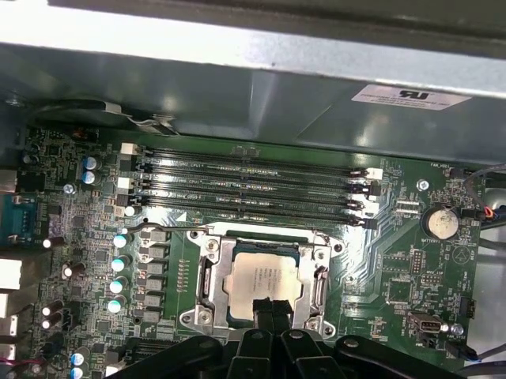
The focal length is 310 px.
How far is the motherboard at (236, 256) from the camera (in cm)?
20.5
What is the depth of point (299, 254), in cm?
20.1
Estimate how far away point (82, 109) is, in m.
0.154
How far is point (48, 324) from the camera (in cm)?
19.3
